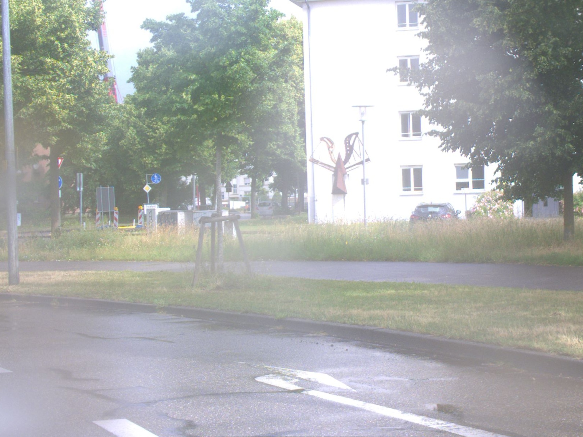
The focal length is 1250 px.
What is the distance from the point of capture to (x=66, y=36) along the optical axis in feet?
89.0

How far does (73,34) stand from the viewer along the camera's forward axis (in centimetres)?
2709

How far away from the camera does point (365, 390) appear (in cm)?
1018

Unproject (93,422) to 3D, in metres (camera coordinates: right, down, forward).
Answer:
(-1.40, 1.43, 8.84)

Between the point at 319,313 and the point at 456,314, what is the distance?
1748 millimetres

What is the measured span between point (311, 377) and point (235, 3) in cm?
1061

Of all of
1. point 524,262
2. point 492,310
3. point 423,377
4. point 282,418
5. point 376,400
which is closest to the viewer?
point 282,418

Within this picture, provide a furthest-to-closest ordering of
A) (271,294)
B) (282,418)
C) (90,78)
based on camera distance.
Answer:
(90,78) > (271,294) > (282,418)

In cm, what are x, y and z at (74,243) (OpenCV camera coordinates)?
(-648, 73, 3717)

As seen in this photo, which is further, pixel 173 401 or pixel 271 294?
pixel 271 294

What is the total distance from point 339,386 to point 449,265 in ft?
47.0

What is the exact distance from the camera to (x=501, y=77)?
81.2ft

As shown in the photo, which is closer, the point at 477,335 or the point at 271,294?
the point at 477,335

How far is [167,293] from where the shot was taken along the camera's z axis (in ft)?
64.7

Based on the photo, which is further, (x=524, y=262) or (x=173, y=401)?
(x=524, y=262)

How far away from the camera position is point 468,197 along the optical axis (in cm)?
6146

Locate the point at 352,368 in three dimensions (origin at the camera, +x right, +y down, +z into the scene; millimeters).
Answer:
(576, 1402, 11731)

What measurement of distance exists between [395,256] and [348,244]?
1.99m

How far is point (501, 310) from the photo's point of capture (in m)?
15.8

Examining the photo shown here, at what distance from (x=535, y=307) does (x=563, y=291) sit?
219 cm

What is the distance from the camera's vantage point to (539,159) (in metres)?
25.5

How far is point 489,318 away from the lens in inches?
578

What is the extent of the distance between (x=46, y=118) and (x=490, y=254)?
9.59 meters
